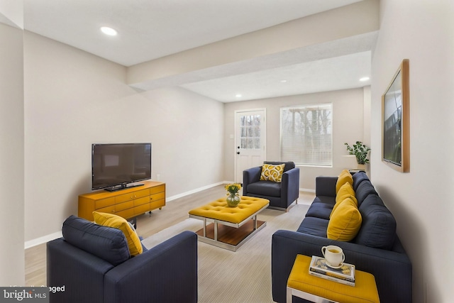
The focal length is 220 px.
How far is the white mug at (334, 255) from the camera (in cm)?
124.8
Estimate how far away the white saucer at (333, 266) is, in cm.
124.8
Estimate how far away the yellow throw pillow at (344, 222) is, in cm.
151.9
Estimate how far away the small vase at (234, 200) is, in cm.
296.5
